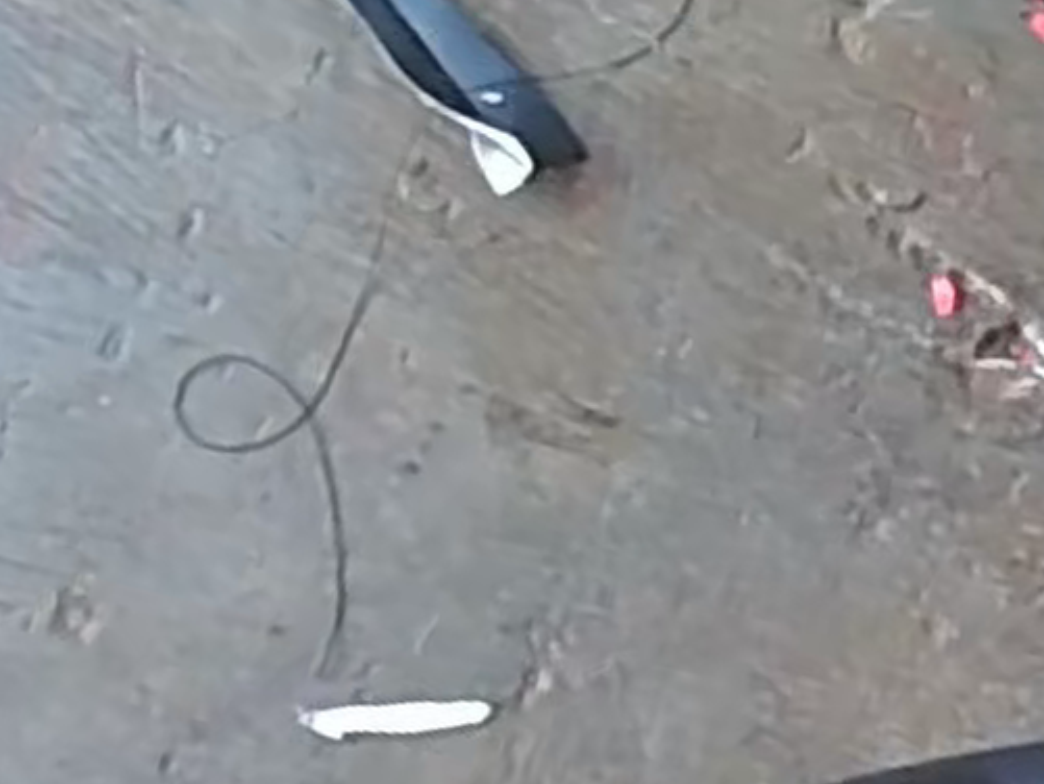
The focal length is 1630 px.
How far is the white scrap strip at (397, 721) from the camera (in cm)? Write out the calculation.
Opposite edges: (301, 725), (494, 714)
Physical size: about 4.7 cm
Size in the image = sqrt((494 - 301)^2 + (725 - 714)^2) = 193 px
Distance = focal length * physical size / size in the image = 1630 * 4.7 / 193 = 39.7 cm
